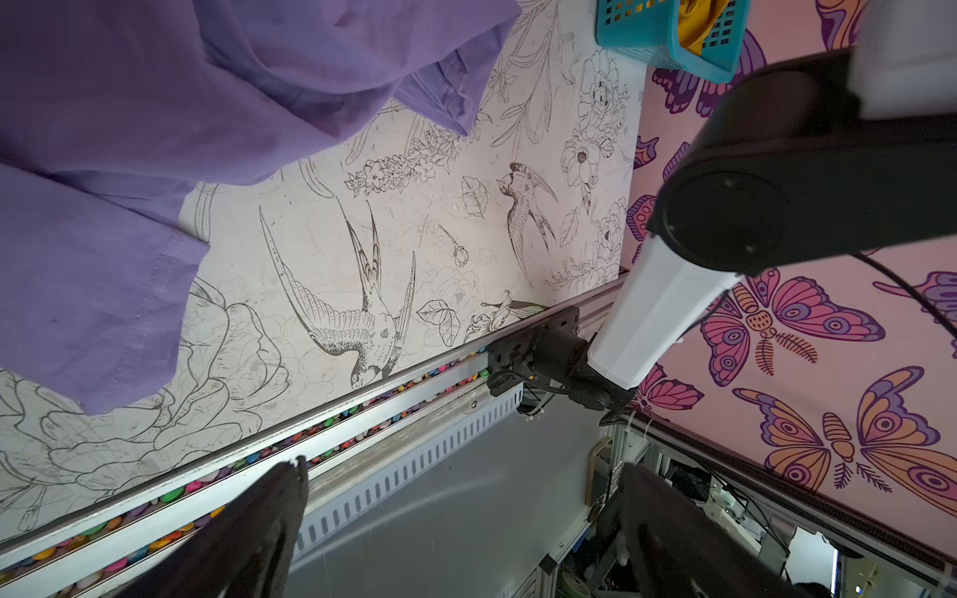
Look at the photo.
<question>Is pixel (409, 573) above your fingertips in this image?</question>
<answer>No</answer>
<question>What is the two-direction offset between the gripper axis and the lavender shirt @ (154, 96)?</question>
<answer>15.1 cm left, then 9.4 cm up</answer>
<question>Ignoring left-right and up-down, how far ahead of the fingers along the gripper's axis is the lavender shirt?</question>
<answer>Around 12.5 cm</answer>
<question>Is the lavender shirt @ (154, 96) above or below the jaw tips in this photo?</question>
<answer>Above</answer>
